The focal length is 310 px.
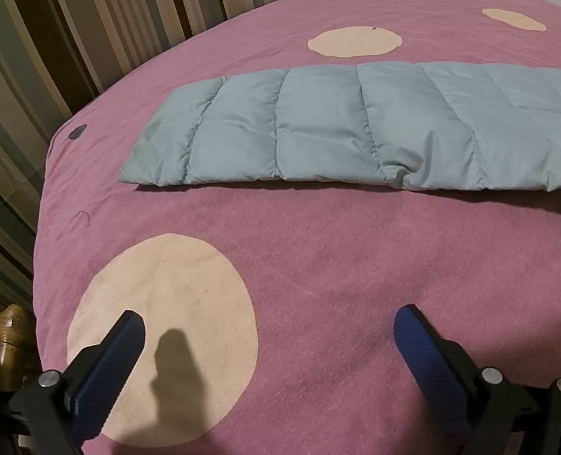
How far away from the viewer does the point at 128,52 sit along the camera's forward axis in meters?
0.451

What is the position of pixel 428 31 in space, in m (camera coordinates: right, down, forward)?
(0.175, -0.228, 0.271)

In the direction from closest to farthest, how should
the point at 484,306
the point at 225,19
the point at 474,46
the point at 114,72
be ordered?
the point at 484,306, the point at 474,46, the point at 114,72, the point at 225,19

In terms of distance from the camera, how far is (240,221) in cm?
15.2

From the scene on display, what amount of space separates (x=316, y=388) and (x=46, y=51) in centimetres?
60.8

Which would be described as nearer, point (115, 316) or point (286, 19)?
point (115, 316)

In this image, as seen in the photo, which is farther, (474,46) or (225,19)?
(225,19)

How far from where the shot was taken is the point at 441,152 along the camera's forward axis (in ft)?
0.415

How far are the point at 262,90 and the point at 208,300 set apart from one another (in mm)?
149

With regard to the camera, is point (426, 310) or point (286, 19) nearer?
point (426, 310)

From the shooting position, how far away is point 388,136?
143mm

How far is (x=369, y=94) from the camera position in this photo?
16.4 cm

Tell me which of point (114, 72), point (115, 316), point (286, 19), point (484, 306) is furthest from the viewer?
point (114, 72)

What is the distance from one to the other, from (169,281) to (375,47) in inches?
11.35

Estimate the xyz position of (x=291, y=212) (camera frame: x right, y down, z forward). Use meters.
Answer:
(0.006, -0.007, 0.148)

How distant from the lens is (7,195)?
0.430 meters

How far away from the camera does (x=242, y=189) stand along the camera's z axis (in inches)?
6.57

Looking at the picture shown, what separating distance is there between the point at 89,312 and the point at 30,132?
20.08 inches

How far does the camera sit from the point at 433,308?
0.103 meters

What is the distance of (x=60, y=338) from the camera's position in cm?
13.1

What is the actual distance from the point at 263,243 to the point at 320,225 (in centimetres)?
2.8

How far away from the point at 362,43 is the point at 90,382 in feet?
1.142

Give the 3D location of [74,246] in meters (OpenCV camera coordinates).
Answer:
(-0.141, 0.013, 0.175)
